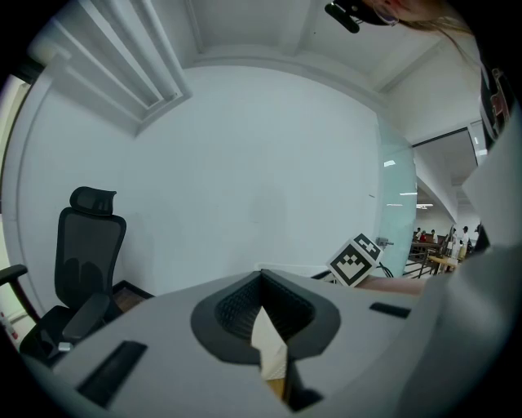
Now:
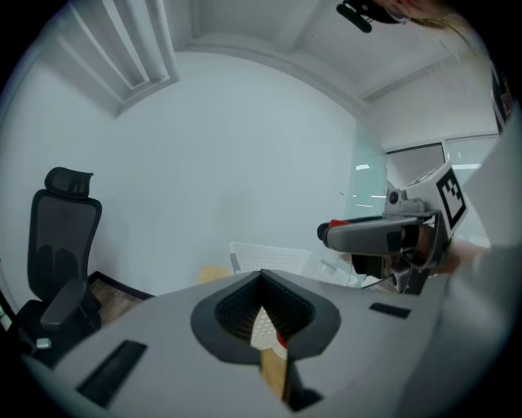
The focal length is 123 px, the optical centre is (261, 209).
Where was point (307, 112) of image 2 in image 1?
[326, 111]
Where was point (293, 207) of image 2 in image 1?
[322, 214]
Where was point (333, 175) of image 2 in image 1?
[361, 175]
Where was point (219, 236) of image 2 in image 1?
[247, 248]
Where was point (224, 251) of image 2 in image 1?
[252, 263]
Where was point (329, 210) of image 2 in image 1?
[360, 213]
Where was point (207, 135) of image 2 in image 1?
[228, 145]
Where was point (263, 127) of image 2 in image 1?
[284, 132]
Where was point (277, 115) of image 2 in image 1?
[297, 118]
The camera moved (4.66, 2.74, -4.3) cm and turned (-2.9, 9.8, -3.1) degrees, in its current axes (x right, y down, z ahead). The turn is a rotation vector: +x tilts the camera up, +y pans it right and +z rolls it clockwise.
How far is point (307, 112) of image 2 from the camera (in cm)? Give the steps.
Same point in image 1: (326, 111)
Lens distortion: too large to triangulate
Depth by eye ≈ 97.6 cm
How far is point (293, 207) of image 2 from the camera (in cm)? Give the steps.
Same point in image 1: (322, 214)
Lens distortion: small
Corrected for the turn = (322, 214) rotated by (2.9, -9.8, 3.1) degrees = (297, 210)
Disparity in x = 297 − 293 = 4 px, too small to triangulate
Depth by eye ≈ 101.0 cm
